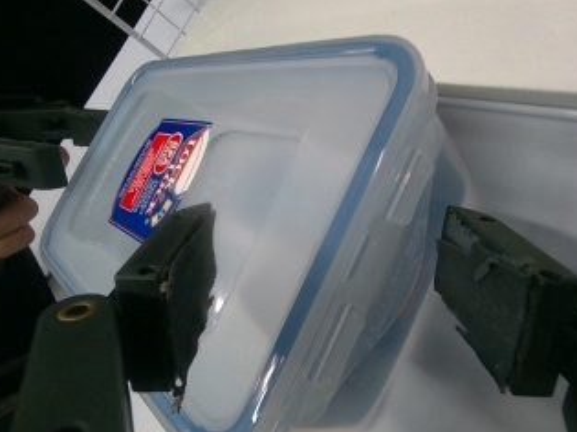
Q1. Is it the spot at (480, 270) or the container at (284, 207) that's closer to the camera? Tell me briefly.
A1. Going with the spot at (480, 270).

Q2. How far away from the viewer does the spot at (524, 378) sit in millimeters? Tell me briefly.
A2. Depth: 72 millimetres.

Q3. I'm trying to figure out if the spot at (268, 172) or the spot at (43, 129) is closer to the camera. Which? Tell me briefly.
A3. The spot at (268, 172), I think.

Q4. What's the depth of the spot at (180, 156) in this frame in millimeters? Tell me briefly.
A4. Somewhere near 151 millimetres.

